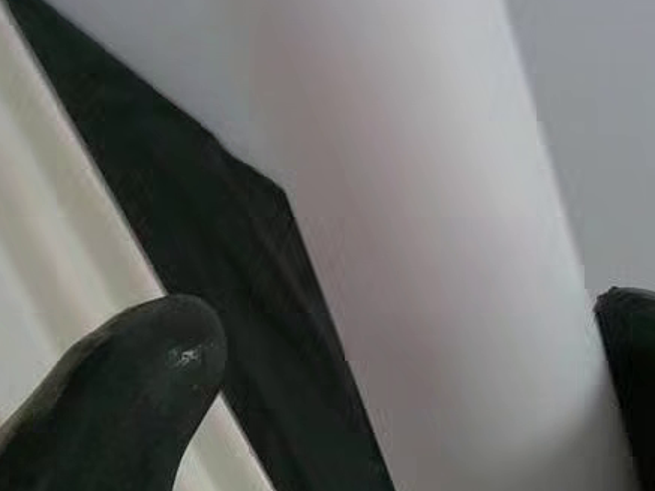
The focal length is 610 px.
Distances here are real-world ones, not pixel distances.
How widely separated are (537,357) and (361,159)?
0.03 metres

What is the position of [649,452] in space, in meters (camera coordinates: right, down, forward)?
(0.043, 0.027, 0.077)

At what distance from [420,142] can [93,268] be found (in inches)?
11.49

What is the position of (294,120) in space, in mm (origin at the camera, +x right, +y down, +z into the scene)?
(-4, -16, 79)

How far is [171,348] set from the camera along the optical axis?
0.266 ft

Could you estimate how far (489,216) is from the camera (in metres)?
0.07

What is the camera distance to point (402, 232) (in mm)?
75

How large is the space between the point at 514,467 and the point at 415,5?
0.06 meters

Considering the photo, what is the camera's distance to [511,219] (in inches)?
2.99

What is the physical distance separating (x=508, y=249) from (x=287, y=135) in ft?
0.10

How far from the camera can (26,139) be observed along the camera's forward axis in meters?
0.34

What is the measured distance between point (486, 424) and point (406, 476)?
14 millimetres

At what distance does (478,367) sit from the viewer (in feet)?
0.24

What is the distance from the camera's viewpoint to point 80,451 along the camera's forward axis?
61 mm

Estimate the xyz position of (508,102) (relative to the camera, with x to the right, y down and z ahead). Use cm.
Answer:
(2.4, -1.8, 7.9)

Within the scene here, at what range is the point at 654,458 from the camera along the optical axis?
7.6 cm

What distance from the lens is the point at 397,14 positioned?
7.4 cm
